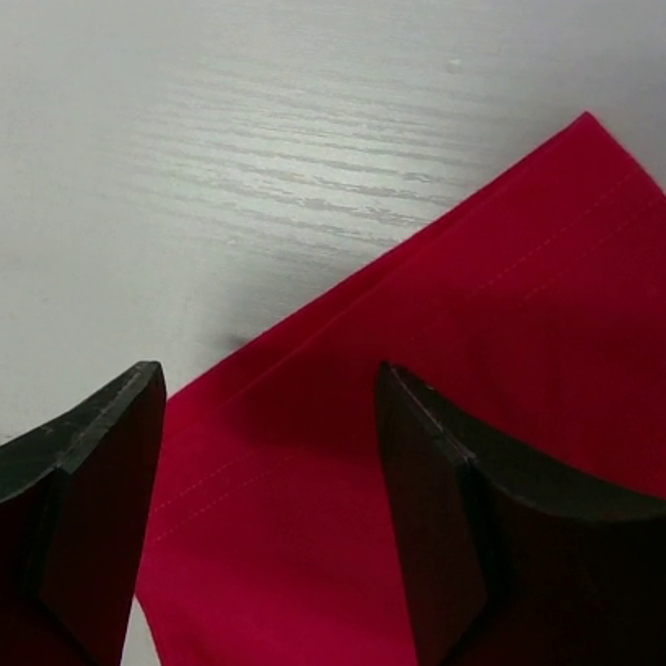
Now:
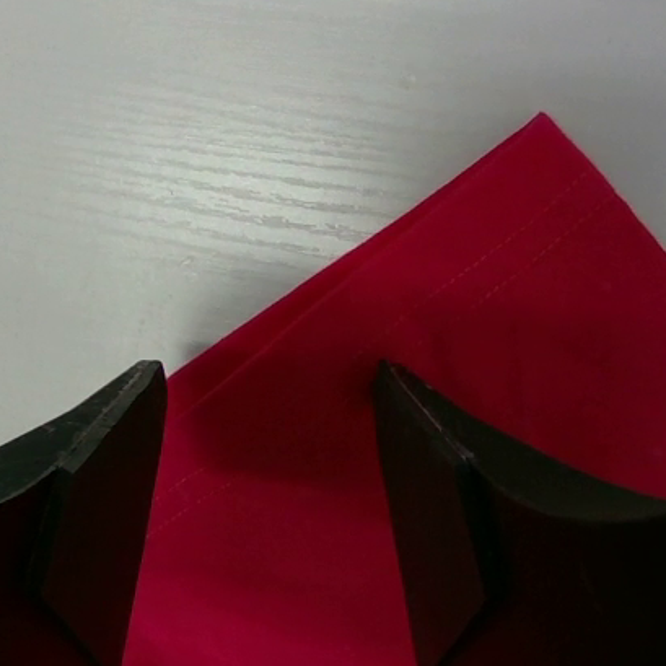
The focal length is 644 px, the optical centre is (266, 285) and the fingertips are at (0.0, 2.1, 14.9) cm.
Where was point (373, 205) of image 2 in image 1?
[415, 190]
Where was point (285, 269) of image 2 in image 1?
[326, 251]
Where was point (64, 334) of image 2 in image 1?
[115, 308]
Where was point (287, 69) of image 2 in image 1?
[333, 54]
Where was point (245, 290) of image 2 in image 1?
[286, 270]
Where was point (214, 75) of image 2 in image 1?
[261, 60]
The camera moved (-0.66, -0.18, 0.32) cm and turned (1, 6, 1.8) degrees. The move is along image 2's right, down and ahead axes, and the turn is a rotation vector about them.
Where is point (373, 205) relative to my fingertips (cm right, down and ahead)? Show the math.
Match in image 1: (415, 190)
Lens distortion: small
Without the rotation = (415, 190) rotated by (-1, -6, -1.8) degrees = (342, 200)
Parallax in x = 342 - 373 = -31 px
Pixels from centre = 342 - 266 = 76 px
Depth = (focal length * move right - pixels from centre * move ahead) / parallax = (644 * (-0.66) - 76 * 0.32) / (-31) = (-425.04 - 24.32) / (-31) = -449.36 / (-31) = 14.5 cm
Right of the camera = (x - centre x) * depth / focal length = (373 - 266) * 14.5 / 644 = 2.4 cm
Down from the camera = (y - centre y) * depth / focal length = (205 - 285) * 14.5 / 644 = -1.8 cm
From the fingertips = (right, down, depth) - fingertips = (2.4, -1.8, 14.5) - (0.0, 2.1, 14.9) = (2.4, -3.9, -0.4) cm
Between the fingers? no
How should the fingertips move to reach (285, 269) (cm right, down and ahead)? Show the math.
Match in image 1: (326, 251)
Lens distortion: small
Without the rotation = (326, 251) rotated by (-1, -6, -1.8) degrees = (257, 262)
Parallax in x = 257 - 285 = -28 px
Pixels from centre = 257 - 266 = -9 px
Depth = (focal length * move right - pixels from centre * move ahead) / parallax = (644 * (-0.66) - (-9) * 0.32) / (-28) = (-425.04 - (-2.88)) / (-28) = -422.16 / (-28) = 15.1 cm
Right of the camera = (x - centre x) * depth / focal length = (285 - 266) * 15.1 / 644 = 0.4 cm
Down from the camera = (y - centre y) * depth / focal length = (269 - 285) * 15.1 / 644 = -0.4 cm
From the fingertips = (right, down, depth) - fingertips = (0.4, -0.4, 15.1) - (0.0, 2.1, 14.9) = (0.4, -2.5, 0.2) cm
Between the fingers? no
